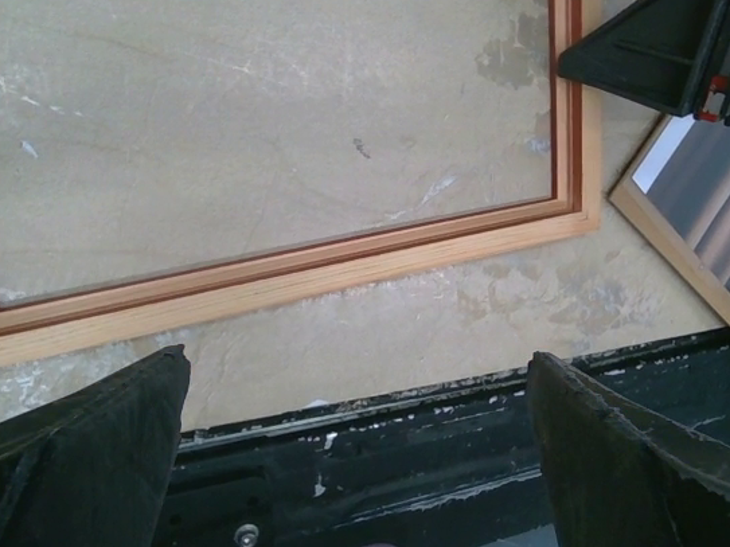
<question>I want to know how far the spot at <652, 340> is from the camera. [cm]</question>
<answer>40.7 centimeters</answer>
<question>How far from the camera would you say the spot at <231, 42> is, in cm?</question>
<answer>26.1 centimeters</answer>
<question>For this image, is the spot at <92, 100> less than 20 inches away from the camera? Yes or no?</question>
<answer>yes</answer>
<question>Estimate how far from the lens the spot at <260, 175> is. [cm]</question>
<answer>28.0 centimeters</answer>
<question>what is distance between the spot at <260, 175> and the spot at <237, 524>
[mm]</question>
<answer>192 millimeters</answer>
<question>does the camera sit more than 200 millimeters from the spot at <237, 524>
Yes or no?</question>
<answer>yes</answer>
